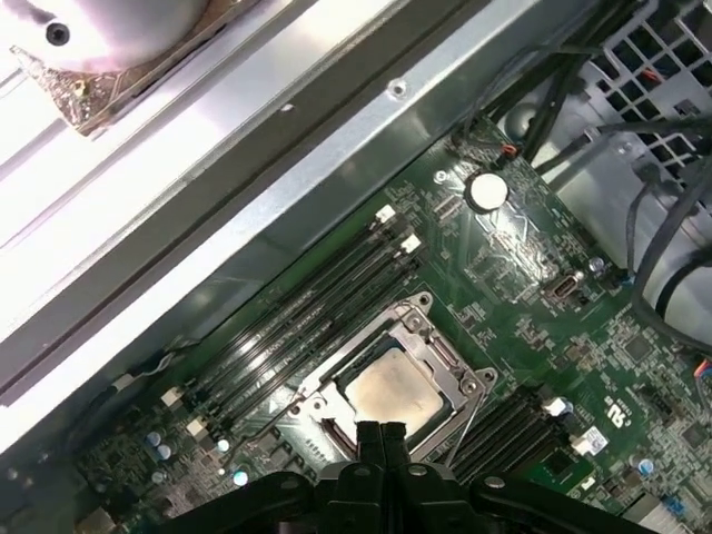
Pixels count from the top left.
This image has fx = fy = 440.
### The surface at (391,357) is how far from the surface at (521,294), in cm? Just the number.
8.2

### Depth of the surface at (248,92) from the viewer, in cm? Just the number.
27.4

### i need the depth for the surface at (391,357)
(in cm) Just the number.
23.8

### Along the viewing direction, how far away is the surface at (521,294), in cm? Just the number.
24.8

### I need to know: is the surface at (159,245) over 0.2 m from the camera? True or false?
false

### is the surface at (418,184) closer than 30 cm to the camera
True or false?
true

